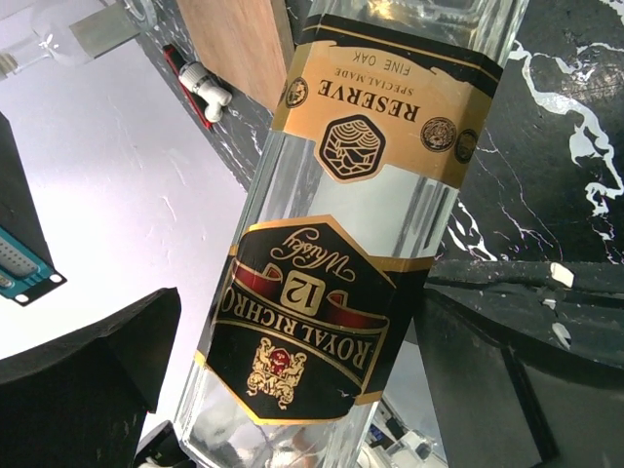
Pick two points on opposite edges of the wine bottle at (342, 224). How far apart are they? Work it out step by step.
Physical size ≈ 5.5 cm
Opposite edges: (249, 191), (433, 257)
Size in the image = √((433 - 249)² + (257 - 191)²) = 195 px
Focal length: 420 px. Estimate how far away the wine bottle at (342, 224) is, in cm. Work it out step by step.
Distance from the camera = focal length × physical size / size in the image = 420 × 5.5 / 195 = 11.8 cm
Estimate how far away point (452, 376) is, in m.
0.110
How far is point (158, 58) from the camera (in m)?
0.797
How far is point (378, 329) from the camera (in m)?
0.118
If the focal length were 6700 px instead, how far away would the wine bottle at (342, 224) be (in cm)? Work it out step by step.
Distance from the camera = focal length × physical size / size in the image = 6700 × 5.5 / 195 = 189.0 cm
